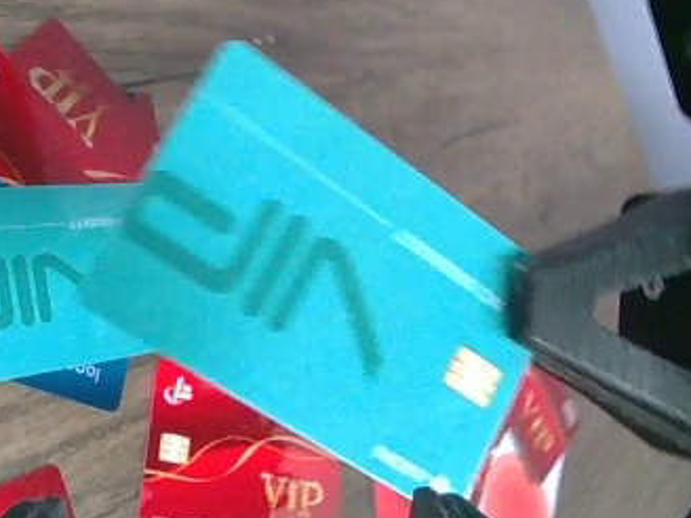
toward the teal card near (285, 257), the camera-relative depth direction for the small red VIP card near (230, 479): closer
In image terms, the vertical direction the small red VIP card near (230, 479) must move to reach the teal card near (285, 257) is up.
